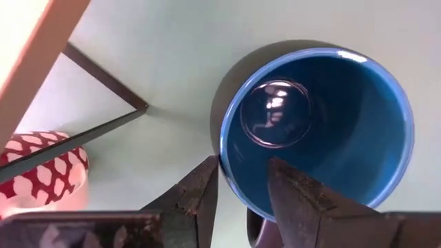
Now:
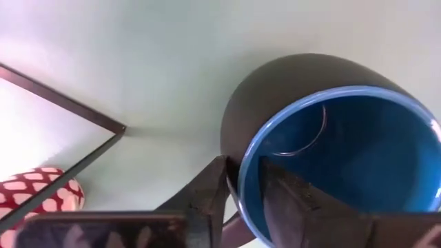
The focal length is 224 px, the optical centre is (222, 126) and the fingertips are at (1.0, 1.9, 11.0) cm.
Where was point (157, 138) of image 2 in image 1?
[176, 121]
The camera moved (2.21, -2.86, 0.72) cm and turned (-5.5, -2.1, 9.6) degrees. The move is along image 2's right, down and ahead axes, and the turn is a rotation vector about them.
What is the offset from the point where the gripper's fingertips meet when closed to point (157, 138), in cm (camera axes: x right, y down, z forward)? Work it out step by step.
Match in image 1: (176, 121)
Lens distortion: small
Corrected for the turn = (176, 121) rotated by (5.5, 2.1, -9.6) degrees = (182, 107)
Shift in y = 107 - 138 = -31 px
Pixels from centre = 107 - 126 = -19 px
Depth = (focal length * move down - pixels from centre * move ahead) / shift = (224 * (-2.86) - (-19) * 0.72) / (-31) = (-640.64 - (-13.68)) / (-31) = -626.96 / (-31) = 20.2 cm
Right of the camera = (x - centre x) * depth / focal length = (157 - 222) * 20.2 / 224 = -5.9 cm
Down from the camera = (y - centre y) * depth / focal length = (138 - 126) * 20.2 / 224 = 1.1 cm
From the fingertips = (right, down, depth) - fingertips = (-5.9, 1.1, 20.2) - (1.0, 1.9, 11.0) = (-6.9, -0.8, 9.2) cm
If I closed now, would that point be between the fingertips? no
